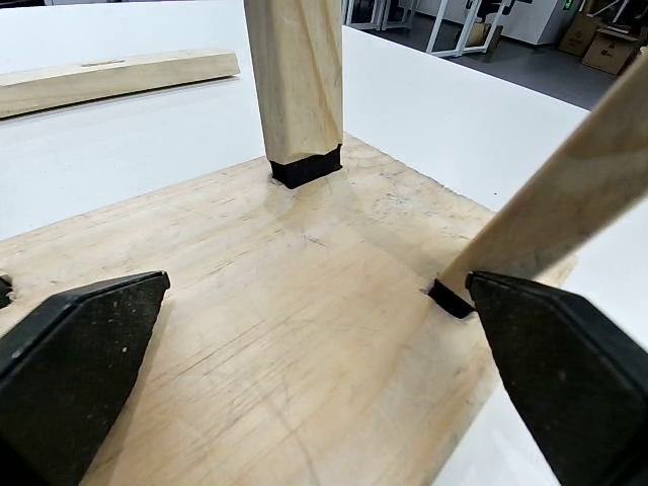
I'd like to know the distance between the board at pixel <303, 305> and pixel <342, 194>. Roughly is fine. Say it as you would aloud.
seven centimetres
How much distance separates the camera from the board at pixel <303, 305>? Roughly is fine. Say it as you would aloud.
eleven centimetres
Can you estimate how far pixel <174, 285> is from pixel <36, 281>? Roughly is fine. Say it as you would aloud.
five centimetres
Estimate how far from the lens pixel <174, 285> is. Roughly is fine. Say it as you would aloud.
eleven centimetres
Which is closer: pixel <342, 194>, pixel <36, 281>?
pixel <36, 281>
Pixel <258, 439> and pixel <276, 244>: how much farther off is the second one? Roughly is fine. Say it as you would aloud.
five centimetres
